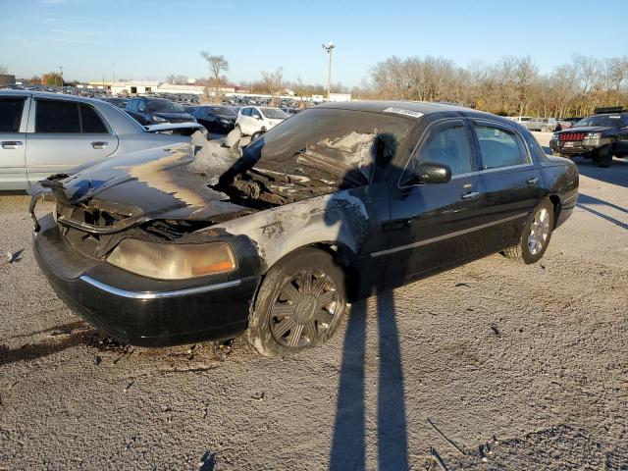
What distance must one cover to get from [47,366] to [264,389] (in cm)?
132

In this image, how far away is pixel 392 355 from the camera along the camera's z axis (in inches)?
125

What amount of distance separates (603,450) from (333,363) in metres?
1.51

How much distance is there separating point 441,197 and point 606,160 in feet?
46.1

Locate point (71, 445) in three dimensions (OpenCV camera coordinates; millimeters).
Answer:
(-1141, 989, 2236)

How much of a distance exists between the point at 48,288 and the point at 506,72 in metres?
53.8

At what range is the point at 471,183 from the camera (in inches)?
157

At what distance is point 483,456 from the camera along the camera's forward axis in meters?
2.32

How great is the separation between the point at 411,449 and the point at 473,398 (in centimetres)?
64

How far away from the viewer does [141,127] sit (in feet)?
21.8

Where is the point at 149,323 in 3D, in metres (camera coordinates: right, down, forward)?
(-0.86, 0.46, 2.49)

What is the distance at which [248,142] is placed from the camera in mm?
4801

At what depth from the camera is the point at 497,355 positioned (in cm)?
328

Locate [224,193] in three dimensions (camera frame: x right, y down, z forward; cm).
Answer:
(-59, -27, 312)

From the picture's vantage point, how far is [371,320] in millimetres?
3650

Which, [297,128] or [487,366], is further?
[297,128]

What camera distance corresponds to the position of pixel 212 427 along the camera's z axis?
242cm

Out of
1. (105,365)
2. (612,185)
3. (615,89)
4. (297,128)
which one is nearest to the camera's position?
(105,365)

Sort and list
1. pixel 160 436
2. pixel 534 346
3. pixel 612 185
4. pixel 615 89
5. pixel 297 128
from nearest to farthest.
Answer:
pixel 160 436 < pixel 534 346 < pixel 297 128 < pixel 612 185 < pixel 615 89

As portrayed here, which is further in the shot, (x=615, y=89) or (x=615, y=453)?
(x=615, y=89)

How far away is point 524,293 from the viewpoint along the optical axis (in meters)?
4.38

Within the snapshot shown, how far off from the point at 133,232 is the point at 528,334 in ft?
9.53

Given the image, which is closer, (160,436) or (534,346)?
(160,436)
